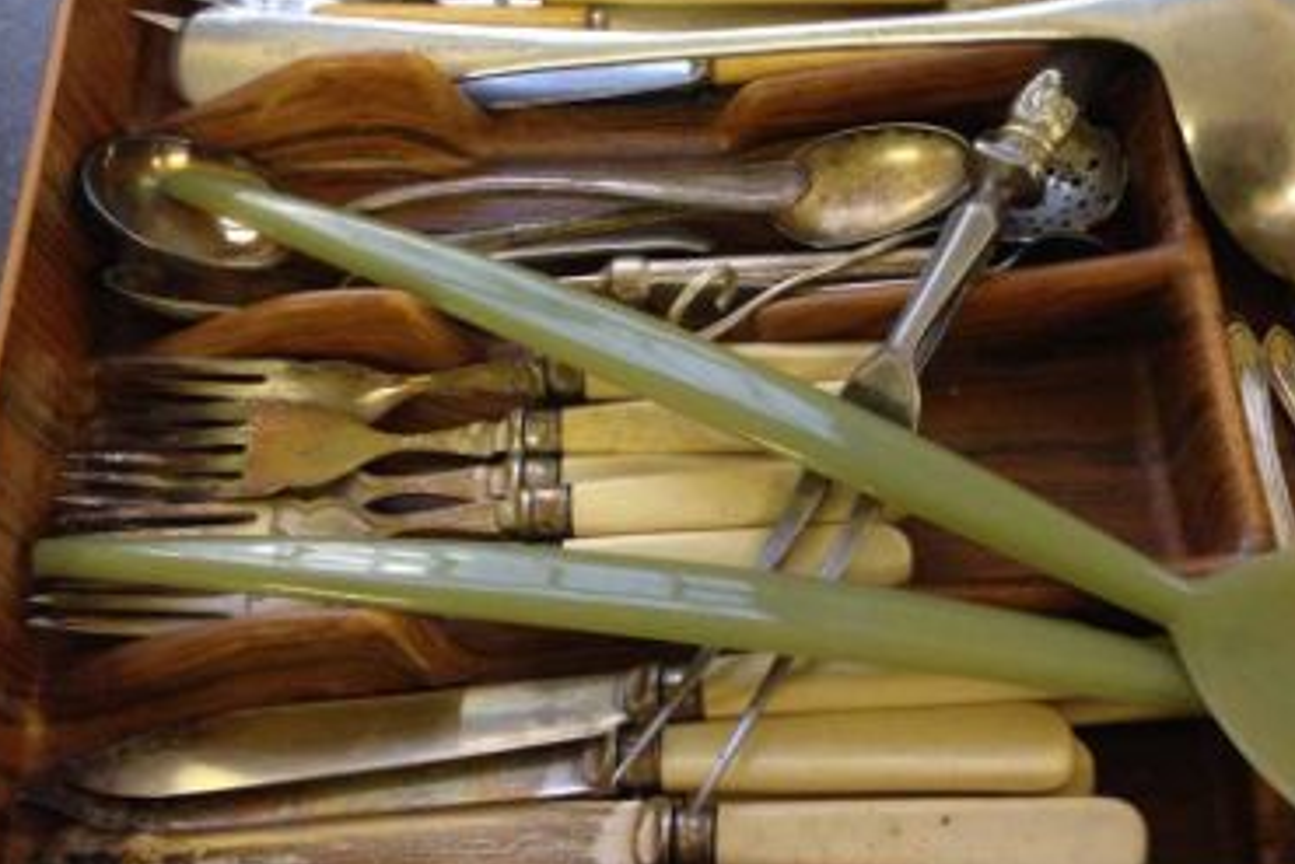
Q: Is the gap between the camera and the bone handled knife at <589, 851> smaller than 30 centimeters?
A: No.
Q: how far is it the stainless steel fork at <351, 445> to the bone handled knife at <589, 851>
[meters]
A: 0.103 meters.
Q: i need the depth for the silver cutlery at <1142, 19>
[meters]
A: 0.528 meters.
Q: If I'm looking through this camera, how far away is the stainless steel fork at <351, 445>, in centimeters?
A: 50.7 centimeters.
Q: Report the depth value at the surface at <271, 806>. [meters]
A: 0.476 meters.
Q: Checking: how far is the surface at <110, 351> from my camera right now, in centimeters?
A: 53.1 centimeters.
